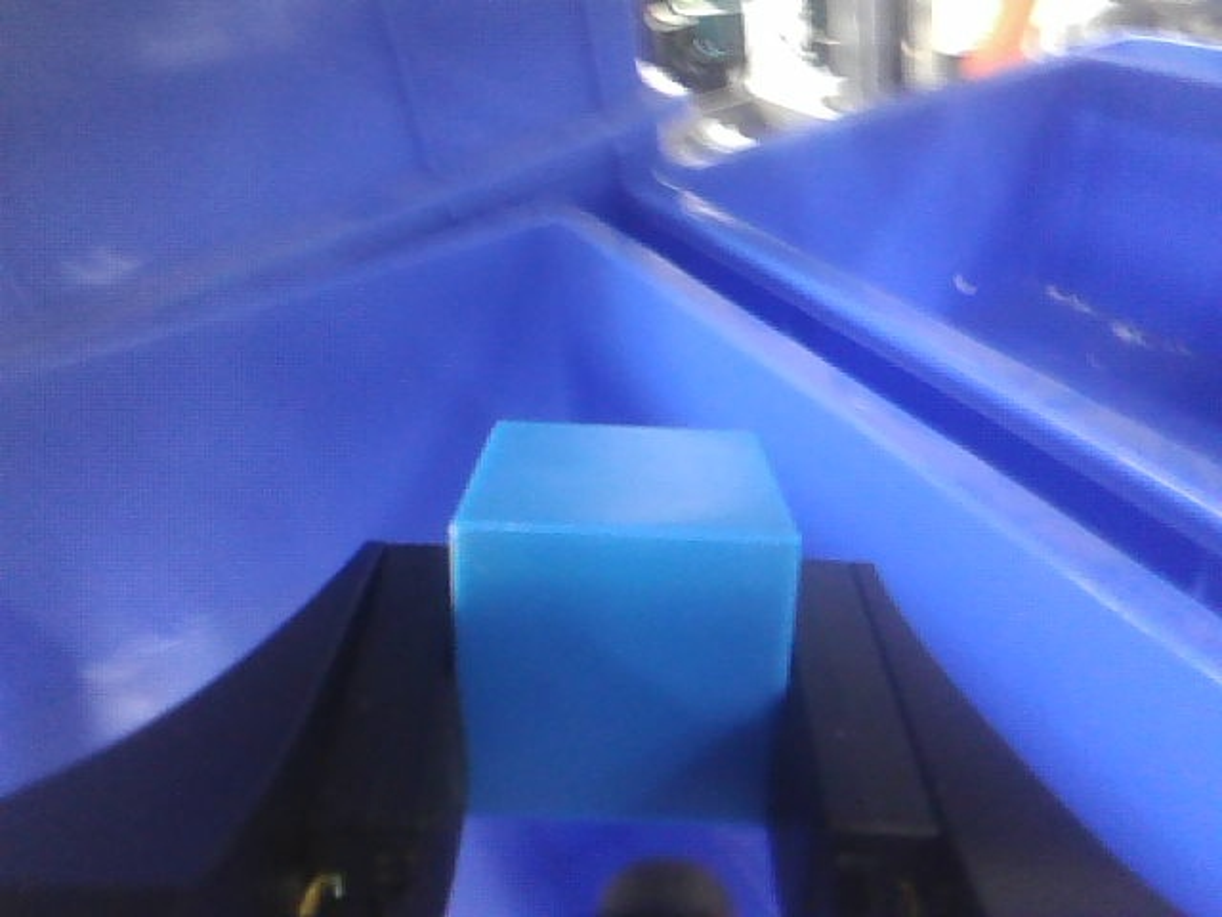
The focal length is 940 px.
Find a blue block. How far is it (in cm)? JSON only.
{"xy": [625, 554], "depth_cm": 9.4}
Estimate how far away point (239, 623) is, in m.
0.493
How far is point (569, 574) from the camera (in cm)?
9.5
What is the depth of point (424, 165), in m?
0.477
